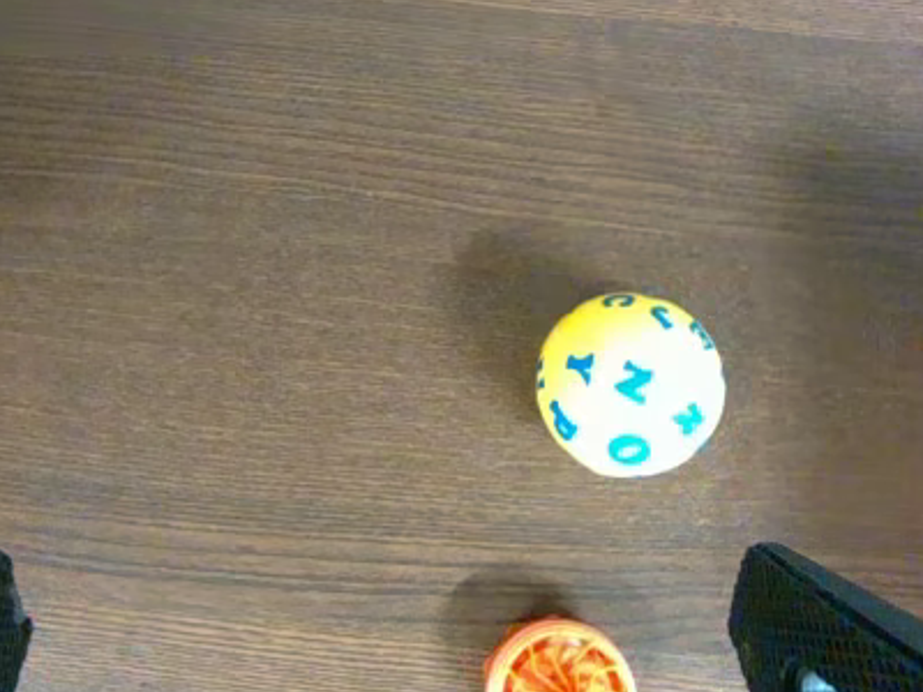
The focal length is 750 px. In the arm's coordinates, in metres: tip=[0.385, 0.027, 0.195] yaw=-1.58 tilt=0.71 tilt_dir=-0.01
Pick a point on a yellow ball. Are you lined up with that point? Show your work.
Yellow ball: pixel (631, 384)
Going straight down, the gripper lands at: (385, 543)
Gap right in the picture ≈ 0.080 m
Gap up in the picture ≈ 0.052 m
Picture right, in the arm's axes = (cos(yaw), sin(yaw)) = (cos(-1.58), sin(-1.58)) = (-0.009, -1.000)
Picture up, in the arm's axes = (-sin(yaw), cos(yaw)) = (1.000, -0.009)
Move = gap right × picture right + gap up × picture up = 0.080 × (-0.009, -1.000) + 0.052 × (1.000, -0.009) = (0.051, -0.080) m
New position = tip + move = (0.385, 0.027) + (0.051, -0.080) = (0.436, -0.053) m
Length of the move = √(0.051² + (-0.080)²) = 0.095 m
Lined up (within 0.02 m)? 0.095 ≥ 0.02, so no
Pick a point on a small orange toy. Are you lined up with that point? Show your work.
Small orange toy: pixel (559, 681)
Going straight down, the gripper lands at: (385, 543)
Gap right in the picture ≈ 0.060 m
Gap up in the picture ≈ -0.045 m
Picture right, in the arm's axes = (cos(yaw), sin(yaw)) = (cos(-1.58), sin(-1.58)) = (-0.009, -1.000)
Picture up, in the arm's axes = (-sin(yaw), cos(yaw)) = (1.000, -0.009)
Move = gap right × picture right + gap up × picture up = 0.060 × (-0.009, -1.000) + (-0.045) × (1.000, -0.009) = (-0.046, -0.060) m
New position = tip + move = (0.385, 0.027) + (-0.046, -0.060) = (0.339, -0.033) m
Length of the move = √((-0.046)² + (-0.060)²) = 0.076 m
Lined up (within 0.02 m)? 0.076 ≥ 0.02, so no
